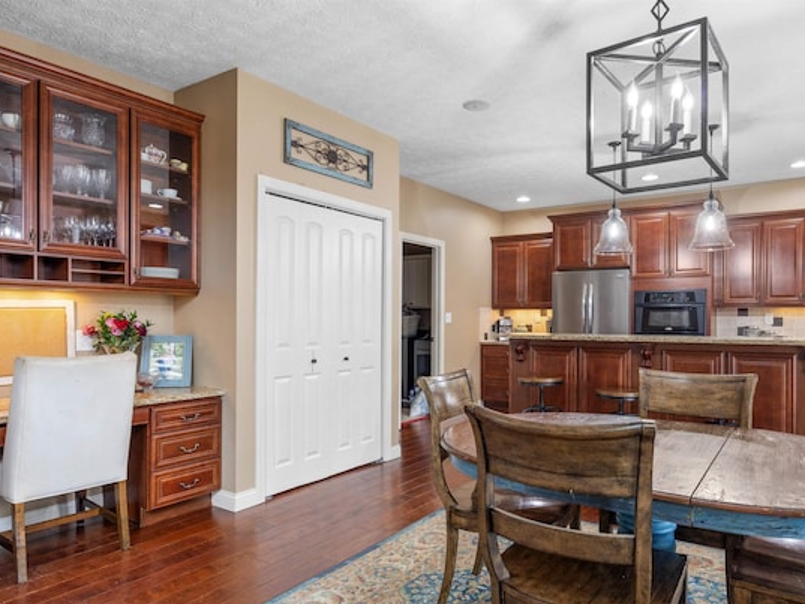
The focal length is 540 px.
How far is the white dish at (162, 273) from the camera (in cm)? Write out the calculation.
Endpoints: (140, 271), (179, 273)
Real span ~ 24.0 cm
Span in pixels = sqrt((179 - 140)**2 + (273 - 271)**2) = 39 px
Depth = focal length * real span / span in pixels = 540 * 24.0 / 39 = 332.3 cm
